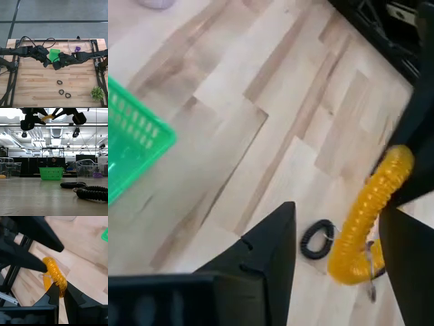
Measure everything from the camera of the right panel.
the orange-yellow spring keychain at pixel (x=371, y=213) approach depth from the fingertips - 1 cm
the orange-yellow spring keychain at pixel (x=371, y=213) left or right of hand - right
